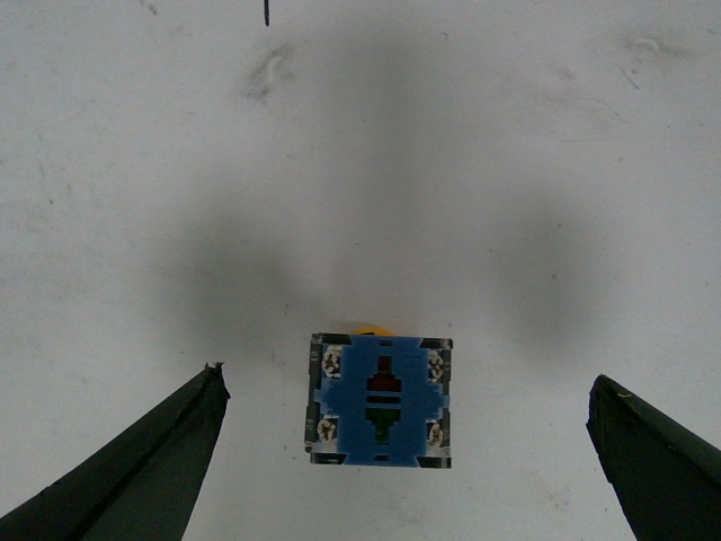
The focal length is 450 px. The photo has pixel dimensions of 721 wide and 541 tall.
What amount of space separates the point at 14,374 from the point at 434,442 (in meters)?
0.167

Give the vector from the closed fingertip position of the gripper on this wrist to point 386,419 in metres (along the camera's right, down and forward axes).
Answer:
(-0.003, 0.012, 0.002)

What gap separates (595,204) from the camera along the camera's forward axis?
0.190m

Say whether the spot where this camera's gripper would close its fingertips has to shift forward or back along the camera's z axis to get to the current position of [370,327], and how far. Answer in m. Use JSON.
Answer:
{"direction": "forward", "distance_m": 0.077}

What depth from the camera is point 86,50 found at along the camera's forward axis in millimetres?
195

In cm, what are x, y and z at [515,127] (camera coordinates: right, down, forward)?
(6.7, -6.5, 19.4)

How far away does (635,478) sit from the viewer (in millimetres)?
85

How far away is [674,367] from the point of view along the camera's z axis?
0.180m

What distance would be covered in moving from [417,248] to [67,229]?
0.472 feet

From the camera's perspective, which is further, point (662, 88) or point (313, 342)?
point (662, 88)

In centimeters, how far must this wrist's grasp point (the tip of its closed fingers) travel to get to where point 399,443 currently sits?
1.7

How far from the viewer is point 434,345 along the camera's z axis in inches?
4.22

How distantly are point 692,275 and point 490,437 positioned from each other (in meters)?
0.109

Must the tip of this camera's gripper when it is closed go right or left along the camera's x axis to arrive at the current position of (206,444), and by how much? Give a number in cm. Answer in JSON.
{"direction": "left", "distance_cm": 4.1}

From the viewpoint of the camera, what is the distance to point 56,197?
184 mm

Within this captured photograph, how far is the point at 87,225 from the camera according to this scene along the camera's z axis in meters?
0.183

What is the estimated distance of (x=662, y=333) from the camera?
0.597 feet

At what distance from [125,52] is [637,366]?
0.833 feet

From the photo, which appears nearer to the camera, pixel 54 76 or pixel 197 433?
pixel 197 433

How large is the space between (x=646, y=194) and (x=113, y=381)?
0.232 m

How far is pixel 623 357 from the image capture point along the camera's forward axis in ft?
0.590

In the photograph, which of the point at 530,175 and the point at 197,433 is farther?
the point at 530,175

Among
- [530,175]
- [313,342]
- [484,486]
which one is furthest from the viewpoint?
[530,175]

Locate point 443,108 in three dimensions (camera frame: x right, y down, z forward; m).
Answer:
(0.036, -0.073, 0.195)

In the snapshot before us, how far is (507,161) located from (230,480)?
6.71 inches

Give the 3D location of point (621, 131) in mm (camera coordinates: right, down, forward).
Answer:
(114, -64, 195)

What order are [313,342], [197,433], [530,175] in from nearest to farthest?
[197,433]
[313,342]
[530,175]
